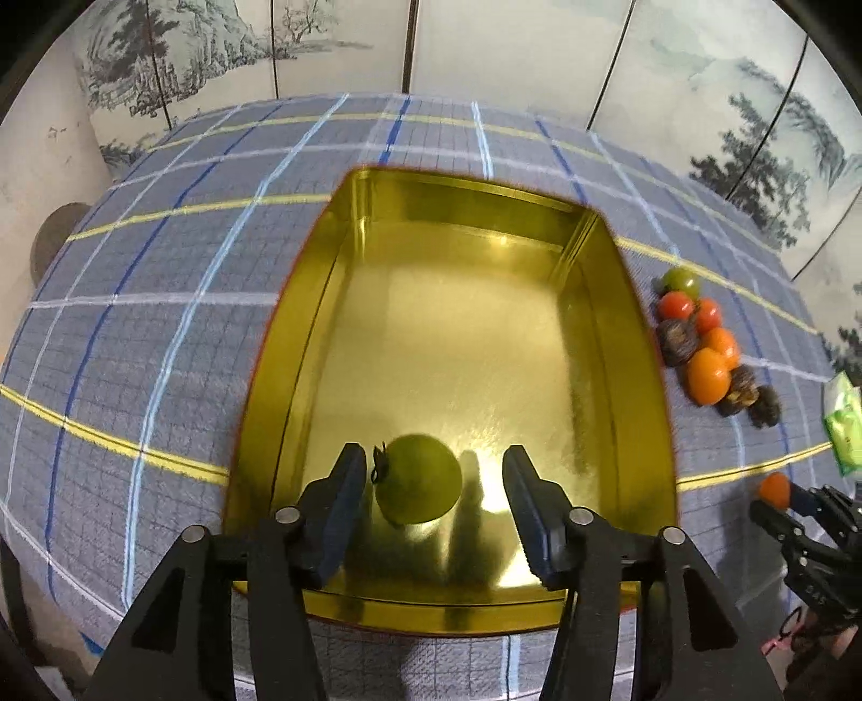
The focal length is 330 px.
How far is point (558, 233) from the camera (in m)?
0.220
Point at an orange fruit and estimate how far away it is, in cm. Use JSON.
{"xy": [707, 373], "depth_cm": 16.8}
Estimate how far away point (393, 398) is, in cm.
16.4
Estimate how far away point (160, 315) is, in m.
0.172
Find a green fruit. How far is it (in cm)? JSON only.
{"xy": [417, 473], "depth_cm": 11.7}
